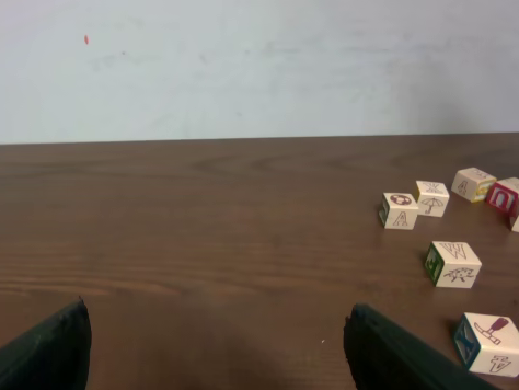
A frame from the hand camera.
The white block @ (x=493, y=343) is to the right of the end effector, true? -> yes
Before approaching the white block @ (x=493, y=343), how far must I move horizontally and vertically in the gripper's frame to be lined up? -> right 18.6 centimetres; down 12.1 centimetres
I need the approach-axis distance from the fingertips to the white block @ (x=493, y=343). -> 9.9 centimetres
